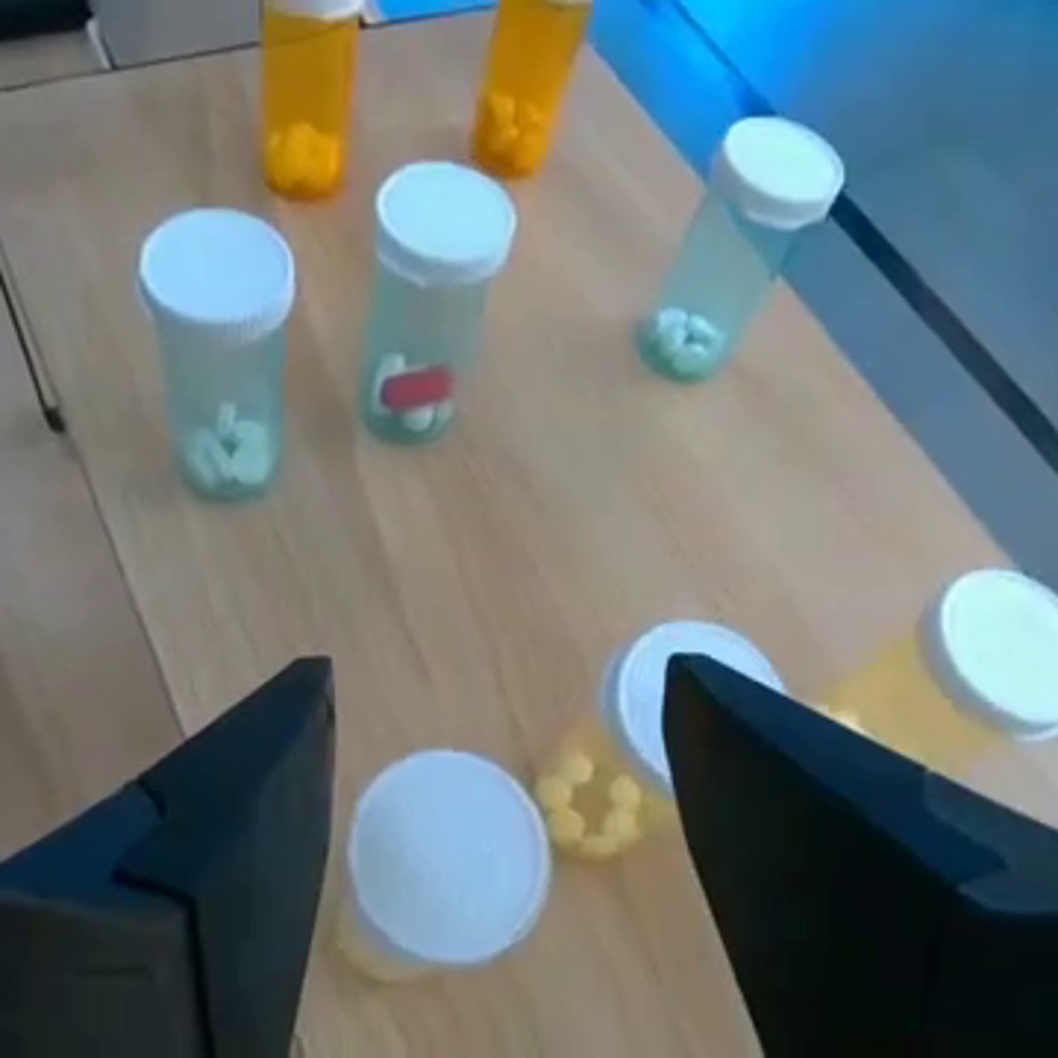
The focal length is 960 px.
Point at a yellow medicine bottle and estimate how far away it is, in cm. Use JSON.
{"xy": [592, 783], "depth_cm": 18.7}
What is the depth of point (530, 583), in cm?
21.2
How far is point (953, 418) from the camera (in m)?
1.64
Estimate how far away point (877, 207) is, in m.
1.91
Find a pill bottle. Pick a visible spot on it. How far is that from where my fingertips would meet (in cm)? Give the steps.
Where the fingertips would meet: pixel (516, 692), depth ≈ 10.9 cm
Pill bottle: pixel (774, 186), depth ≈ 19.7 cm
Forward = object depth - fingertip depth = 19.7 - 10.9 = 8.8 cm
Right of the fingertips ≈ 6.2 cm
Down from the fingertips ≈ -9.0 cm
Straight-line distance = √(forward² + right² + down²) = √(8.8² + 6.2² + (-9.0)²) = 14.0 cm
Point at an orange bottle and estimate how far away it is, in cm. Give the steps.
Position in the image: (539, 48)
Edge pixels: (485, 74), (562, 93)
Size in pixels = √((562 - 485)² + (93 - 74)²) = 79 px
Physical size ≈ 2.1 cm
Depth = focal length × physical size / size in pixels = 960 × 2.1 / 79 = 25.5 cm
